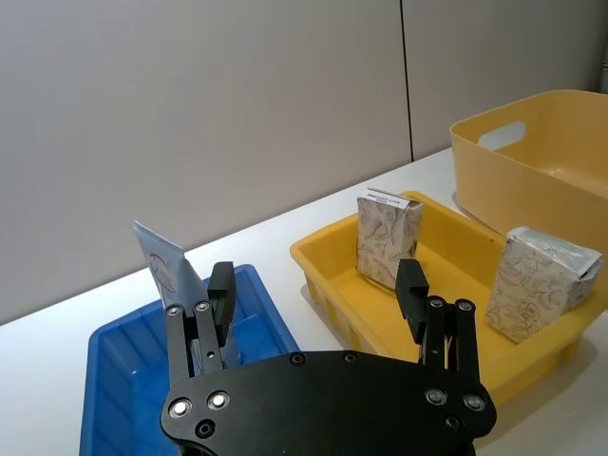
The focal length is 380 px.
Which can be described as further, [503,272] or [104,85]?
[104,85]

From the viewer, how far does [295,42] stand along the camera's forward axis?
518 mm

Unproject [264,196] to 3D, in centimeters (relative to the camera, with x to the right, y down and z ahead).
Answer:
(-6.2, -5.4, 60.7)

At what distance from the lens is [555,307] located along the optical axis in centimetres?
29.2

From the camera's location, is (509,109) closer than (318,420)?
No

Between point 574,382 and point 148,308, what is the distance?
16.34 inches

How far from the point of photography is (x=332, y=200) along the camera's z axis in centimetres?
65.1

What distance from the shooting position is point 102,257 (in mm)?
527

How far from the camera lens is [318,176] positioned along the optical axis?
63.8cm

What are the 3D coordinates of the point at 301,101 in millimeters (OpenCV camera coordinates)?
(-2, -193, 562)

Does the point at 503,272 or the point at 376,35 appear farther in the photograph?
the point at 376,35

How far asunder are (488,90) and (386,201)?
1.615 feet

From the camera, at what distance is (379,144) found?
2.191 feet

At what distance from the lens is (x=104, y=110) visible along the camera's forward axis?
44.8cm

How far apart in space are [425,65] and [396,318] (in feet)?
1.477

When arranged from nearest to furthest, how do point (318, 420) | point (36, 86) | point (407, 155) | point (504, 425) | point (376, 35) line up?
point (318, 420), point (504, 425), point (36, 86), point (376, 35), point (407, 155)

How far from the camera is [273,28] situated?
496 millimetres

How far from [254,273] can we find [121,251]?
0.795ft

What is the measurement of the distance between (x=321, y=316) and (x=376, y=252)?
9.8cm

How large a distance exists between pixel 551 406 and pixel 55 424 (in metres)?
0.469

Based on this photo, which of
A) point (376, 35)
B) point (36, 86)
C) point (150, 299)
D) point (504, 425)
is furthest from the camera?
point (376, 35)

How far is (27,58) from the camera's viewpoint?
0.393 metres

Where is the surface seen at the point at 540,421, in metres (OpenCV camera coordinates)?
(0.194, 0.157, 0.302)
